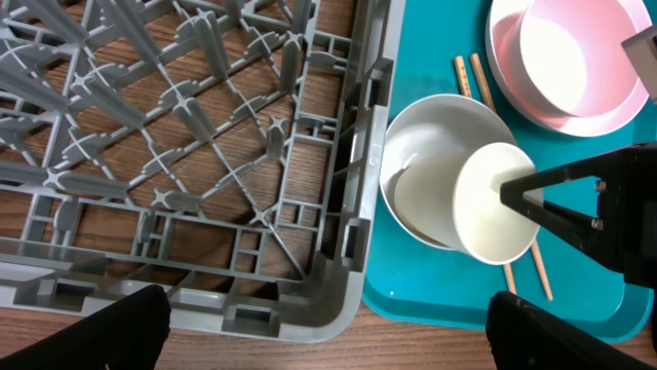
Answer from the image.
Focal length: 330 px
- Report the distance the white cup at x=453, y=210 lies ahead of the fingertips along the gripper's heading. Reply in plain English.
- Approximately 10.8 centimetres.
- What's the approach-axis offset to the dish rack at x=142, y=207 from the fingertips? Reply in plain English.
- Approximately 14.9 centimetres.
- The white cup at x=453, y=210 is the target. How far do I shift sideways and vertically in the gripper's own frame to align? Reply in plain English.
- You'd move 7.7 centimetres right and 3.2 centimetres down.
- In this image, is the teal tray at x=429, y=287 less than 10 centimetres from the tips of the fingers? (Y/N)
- N
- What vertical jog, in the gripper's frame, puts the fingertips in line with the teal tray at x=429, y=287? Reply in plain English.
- The gripper should go 13.5 centimetres down.
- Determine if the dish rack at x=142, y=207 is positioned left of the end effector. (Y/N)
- Y
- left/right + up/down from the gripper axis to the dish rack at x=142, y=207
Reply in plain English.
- Move 14.3 centimetres left and 5.4 centimetres down.
